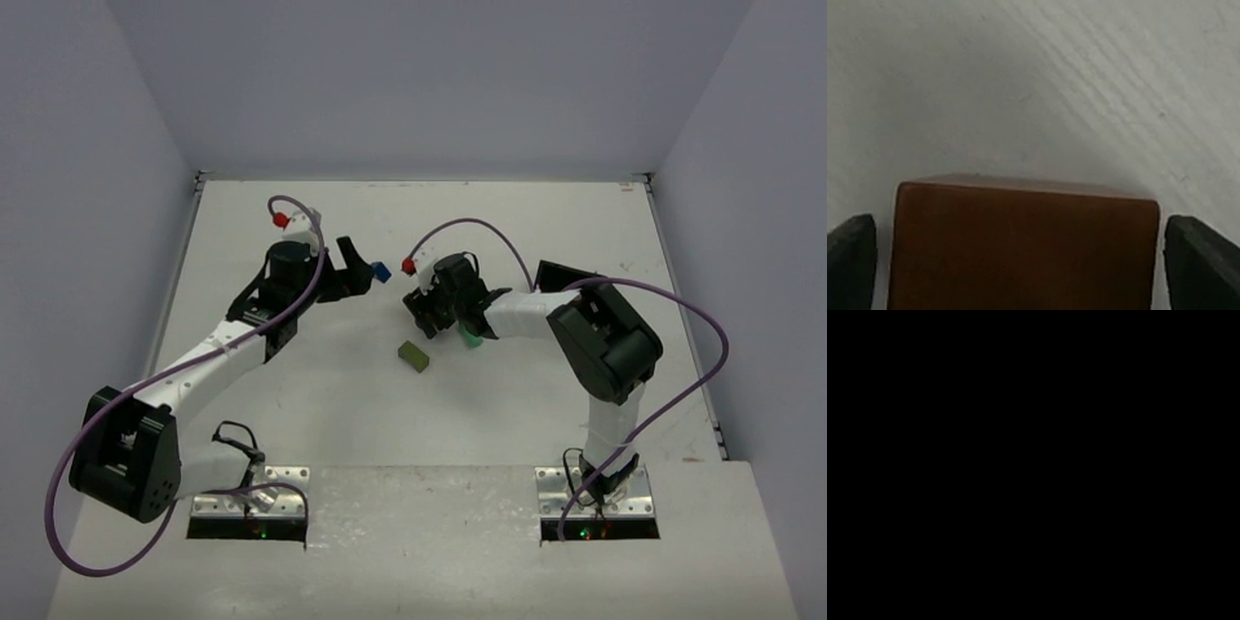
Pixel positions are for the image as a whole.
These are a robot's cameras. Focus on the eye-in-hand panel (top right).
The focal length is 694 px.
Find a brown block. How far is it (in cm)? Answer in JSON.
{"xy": [1021, 266], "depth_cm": 13.2}
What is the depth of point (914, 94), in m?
0.15
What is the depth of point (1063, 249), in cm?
13.2
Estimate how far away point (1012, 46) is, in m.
0.15
